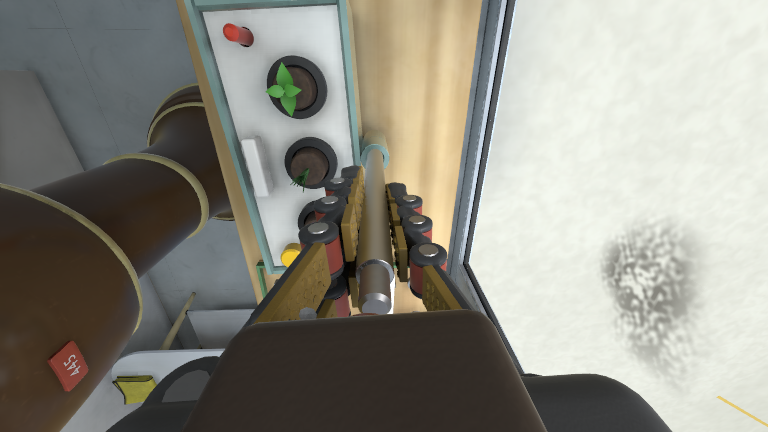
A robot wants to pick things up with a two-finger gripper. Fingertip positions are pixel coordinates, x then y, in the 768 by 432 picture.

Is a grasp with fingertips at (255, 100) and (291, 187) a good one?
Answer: No

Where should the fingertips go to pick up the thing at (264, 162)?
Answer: [[243, 165], [278, 163]]

